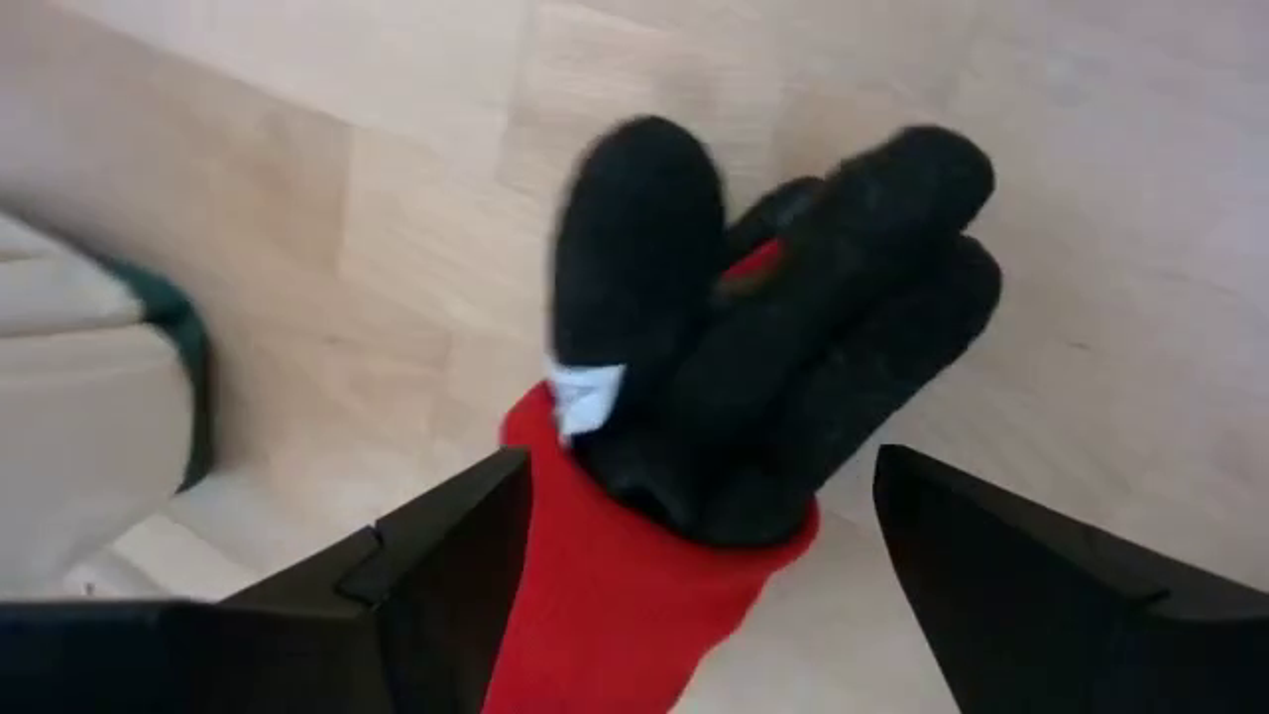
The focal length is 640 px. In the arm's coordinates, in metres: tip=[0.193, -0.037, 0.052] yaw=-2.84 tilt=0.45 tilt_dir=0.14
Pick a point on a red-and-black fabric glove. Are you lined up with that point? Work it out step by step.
Red-and-black fabric glove: pixel (734, 399)
Spot straight below the gripper: (709, 459)
Error right in the picture ~ 0.004 m
Error up in the picture ~ 0.011 m
Picture right, in the arm's axes = (cos(yaw), sin(yaw)) = (cos(-2.84), sin(-2.84)) = (-0.955, -0.297)
Picture up, in the arm's axes = (-sin(yaw), cos(yaw)) = (0.297, -0.955)
Move = error right * picture right + error up * picture up = 0.004 * (-0.955, -0.297) + 0.011 * (0.297, -0.955) = (-0.001, -0.012) m
Target = tip + move = (0.193, -0.037) + (-0.001, -0.012) = (0.192, -0.049) m
Distance to move = sqrt((-0.001)**2 + (-0.012)**2) = 0.012 m
Lined up (within 0.02 m)? 0.012 < 0.02, so yes
